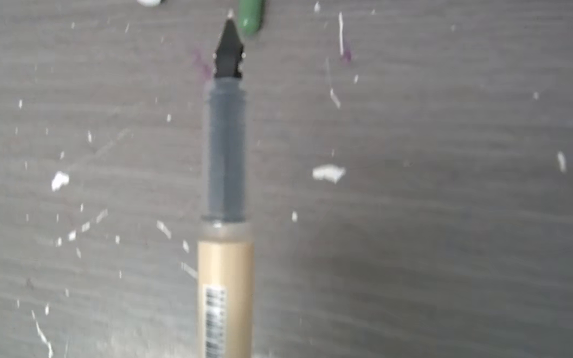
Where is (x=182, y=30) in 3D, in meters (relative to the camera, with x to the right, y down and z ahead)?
(-0.052, -0.068, 0.173)

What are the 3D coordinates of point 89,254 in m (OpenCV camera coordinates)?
(-0.100, 0.036, 0.169)

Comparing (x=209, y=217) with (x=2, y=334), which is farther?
(x=2, y=334)

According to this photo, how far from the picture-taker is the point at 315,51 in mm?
165

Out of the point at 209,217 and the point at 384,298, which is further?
the point at 384,298

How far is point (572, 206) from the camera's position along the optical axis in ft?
0.493

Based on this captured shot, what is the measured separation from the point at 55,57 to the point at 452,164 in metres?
0.199

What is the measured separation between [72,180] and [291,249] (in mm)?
117

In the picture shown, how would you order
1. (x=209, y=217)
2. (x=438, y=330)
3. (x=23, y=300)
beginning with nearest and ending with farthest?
(x=209, y=217) < (x=438, y=330) < (x=23, y=300)

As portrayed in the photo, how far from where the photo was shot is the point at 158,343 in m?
0.161

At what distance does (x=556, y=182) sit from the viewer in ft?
0.497

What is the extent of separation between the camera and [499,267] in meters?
0.151

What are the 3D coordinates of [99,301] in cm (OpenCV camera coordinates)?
(-9.3, 5.7, 16.6)

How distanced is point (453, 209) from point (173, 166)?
0.392 feet

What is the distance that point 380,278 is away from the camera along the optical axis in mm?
154

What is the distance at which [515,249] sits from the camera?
151 mm

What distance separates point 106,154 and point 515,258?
0.180 meters

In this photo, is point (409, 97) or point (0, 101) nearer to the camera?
point (409, 97)

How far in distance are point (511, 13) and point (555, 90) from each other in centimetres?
3.2

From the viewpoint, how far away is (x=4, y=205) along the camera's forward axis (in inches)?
6.96

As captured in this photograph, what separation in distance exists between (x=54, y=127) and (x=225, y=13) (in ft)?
0.346

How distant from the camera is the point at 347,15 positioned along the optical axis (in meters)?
0.165

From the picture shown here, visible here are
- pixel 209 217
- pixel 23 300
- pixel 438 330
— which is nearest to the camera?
pixel 209 217
